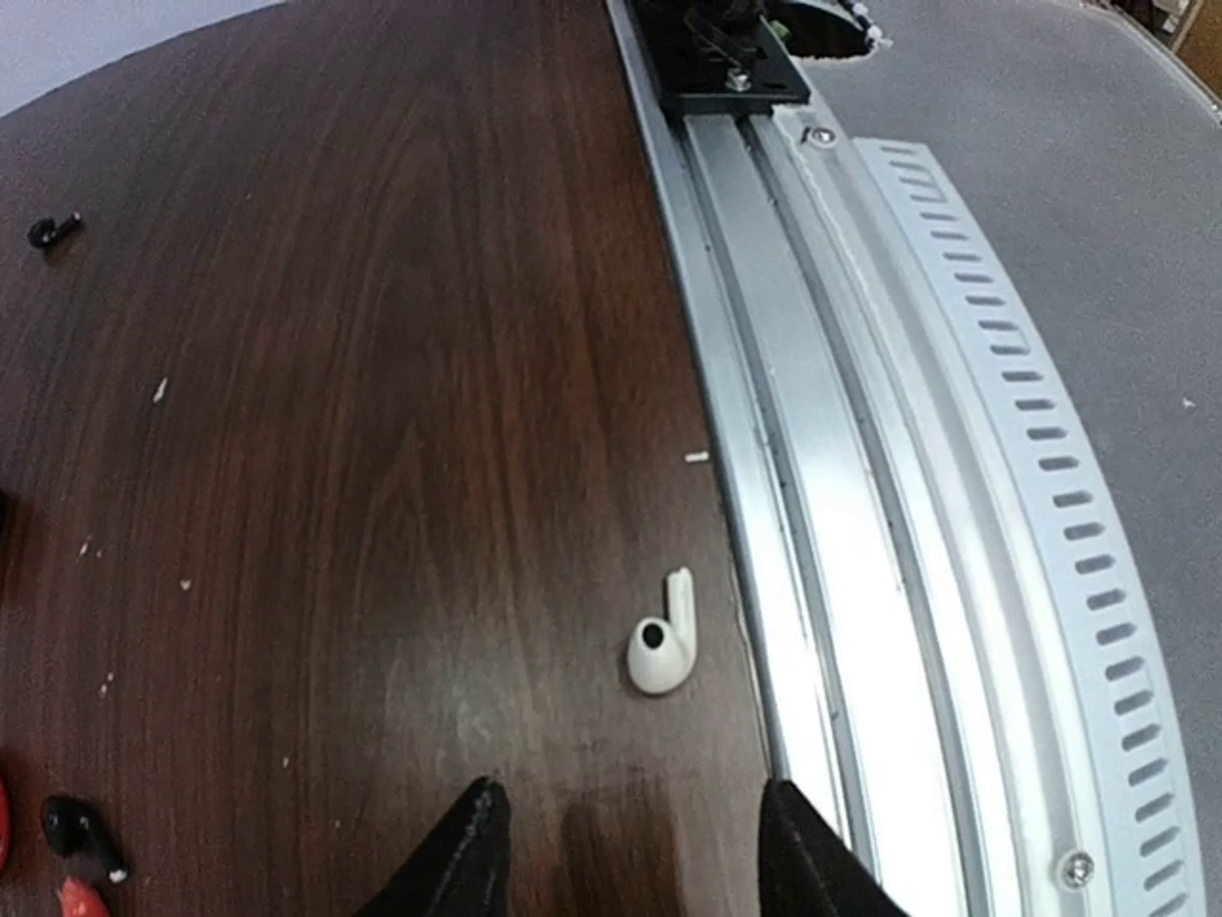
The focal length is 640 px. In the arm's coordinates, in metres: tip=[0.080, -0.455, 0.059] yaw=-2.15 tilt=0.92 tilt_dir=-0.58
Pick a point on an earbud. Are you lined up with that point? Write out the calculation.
Earbud: pixel (663, 644)
Going straight down, the gripper lands at: (634, 807)
Offset right in the image ≈ 0.006 m
Offset up in the image ≈ 0.036 m
Image right, in the arm's axes = (cos(yaw), sin(yaw)) = (cos(-2.15), sin(-2.15)) = (-0.547, -0.837)
Image up, in the arm's axes = (-sin(yaw), cos(yaw)) = (0.837, -0.547)
Move = offset right × image right + offset up × image up = 0.006 × (-0.547, -0.837) + 0.036 × (0.837, -0.547) = (0.027, -0.025) m
Goal = tip + move = (0.080, -0.455) + (0.027, -0.025) = (0.107, -0.480) m
Length of the move = √(0.027² + (-0.025)²) = 0.037 m
Lined up (within 0.02 m)? 0.037 ≥ 0.02, so no
